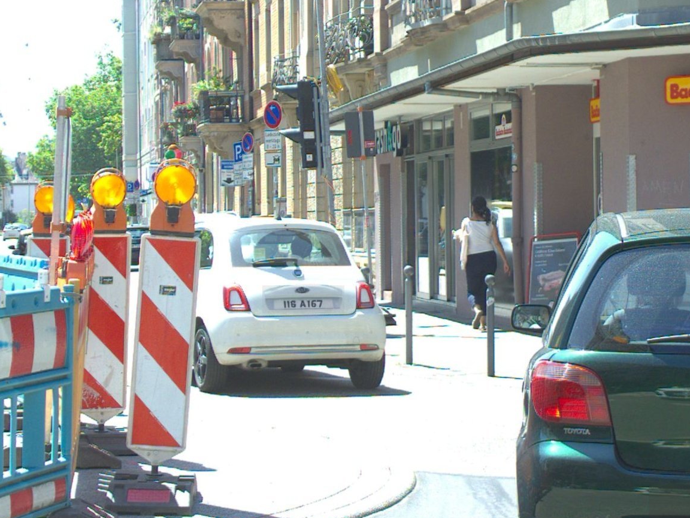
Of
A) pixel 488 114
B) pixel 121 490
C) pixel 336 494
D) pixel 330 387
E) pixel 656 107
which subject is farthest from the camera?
pixel 488 114

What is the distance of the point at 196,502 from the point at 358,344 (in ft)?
23.4

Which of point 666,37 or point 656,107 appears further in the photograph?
point 656,107

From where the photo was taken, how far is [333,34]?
4985 centimetres

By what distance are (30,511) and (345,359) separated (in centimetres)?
883

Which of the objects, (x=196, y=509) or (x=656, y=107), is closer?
(x=196, y=509)

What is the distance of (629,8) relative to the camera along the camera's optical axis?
22.9 metres

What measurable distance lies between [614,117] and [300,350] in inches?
358

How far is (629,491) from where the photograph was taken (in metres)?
6.81

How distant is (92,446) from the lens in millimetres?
9107

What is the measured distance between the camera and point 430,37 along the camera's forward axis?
35.9m

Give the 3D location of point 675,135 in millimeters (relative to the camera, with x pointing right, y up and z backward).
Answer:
(3369, 1250, -20981)

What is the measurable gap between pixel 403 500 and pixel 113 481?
74.5 inches

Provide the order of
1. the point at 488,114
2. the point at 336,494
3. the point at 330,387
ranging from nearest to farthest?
the point at 336,494 < the point at 330,387 < the point at 488,114

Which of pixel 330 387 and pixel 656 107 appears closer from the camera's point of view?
pixel 330 387

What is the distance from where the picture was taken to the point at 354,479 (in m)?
11.1

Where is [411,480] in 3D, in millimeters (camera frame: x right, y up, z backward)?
(362, -1198, -11216)

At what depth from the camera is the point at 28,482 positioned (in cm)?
804

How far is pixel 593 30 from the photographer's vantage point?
24647mm

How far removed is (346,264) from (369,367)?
101 cm

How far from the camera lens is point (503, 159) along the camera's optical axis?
96.6 ft

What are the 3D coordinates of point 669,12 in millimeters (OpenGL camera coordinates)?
(3368, 2541, -21362)

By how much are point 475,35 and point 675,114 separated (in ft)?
32.8
